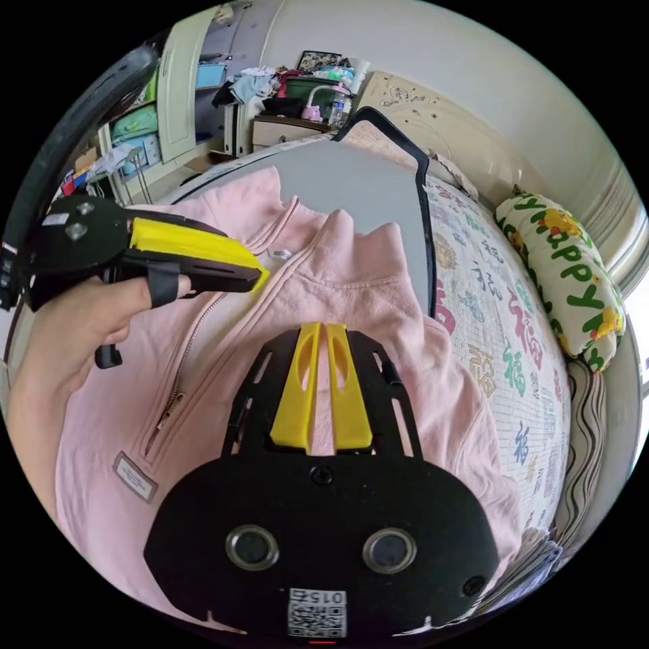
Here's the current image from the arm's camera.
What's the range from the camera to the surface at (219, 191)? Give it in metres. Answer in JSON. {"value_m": 0.199}
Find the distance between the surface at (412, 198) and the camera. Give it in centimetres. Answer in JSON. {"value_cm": 48.5}
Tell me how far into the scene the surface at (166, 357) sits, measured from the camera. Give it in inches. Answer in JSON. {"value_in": 5.4}
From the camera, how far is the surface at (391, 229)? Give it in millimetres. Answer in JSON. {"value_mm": 234}
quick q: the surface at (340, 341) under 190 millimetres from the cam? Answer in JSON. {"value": true}
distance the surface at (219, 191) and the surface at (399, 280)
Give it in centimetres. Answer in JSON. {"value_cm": 26.7}
